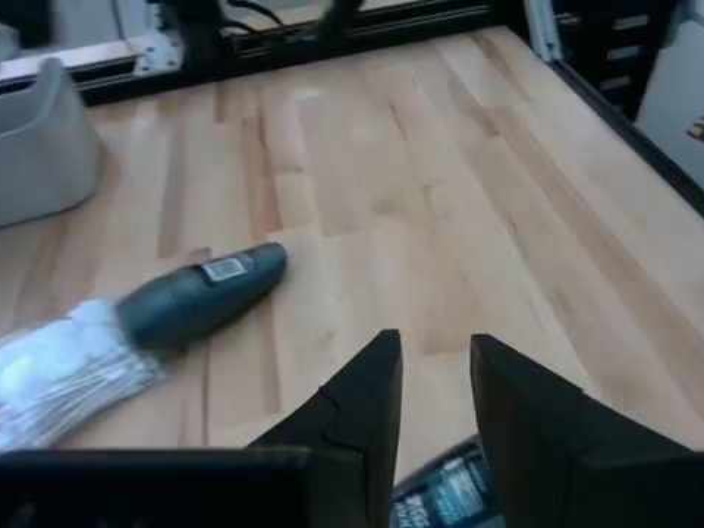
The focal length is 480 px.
Seen from the camera, the white packet near (41, 365) lies at a depth of twenty-nine centimetres.
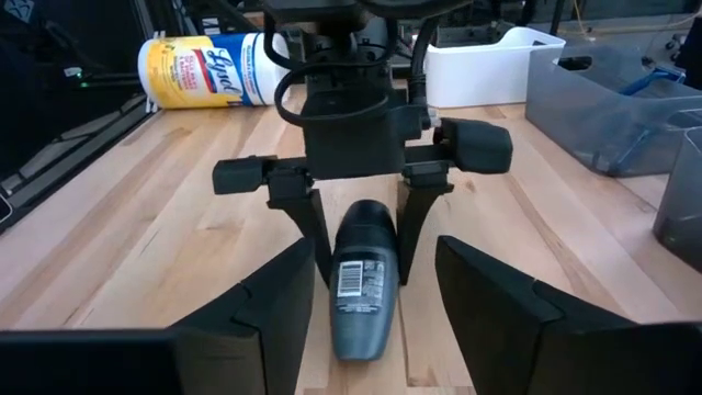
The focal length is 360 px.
Seen from the camera, the spot at pixel (284, 136) lies at a depth of forty-eight centimetres.
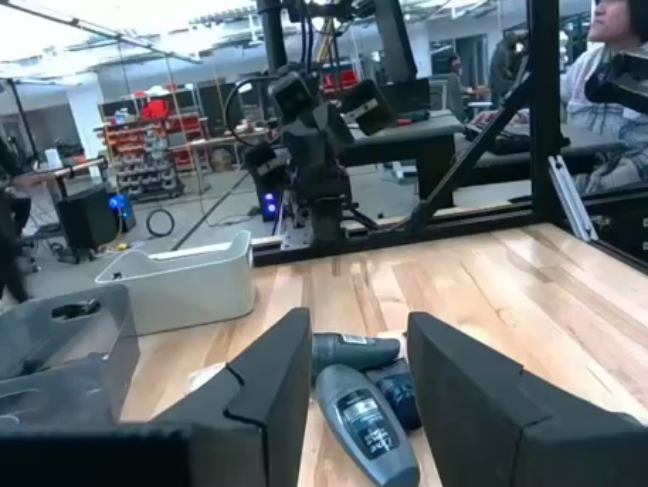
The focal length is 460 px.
Seen from the camera, the grey tube near (359, 423) lies at a depth of twenty-eight centimetres.
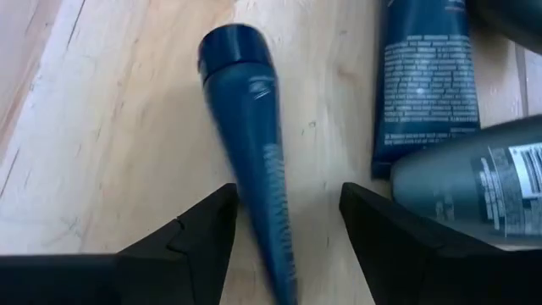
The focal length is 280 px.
Seen from the camera, the spot at pixel (449, 93) lies at a depth of ten centimetres.
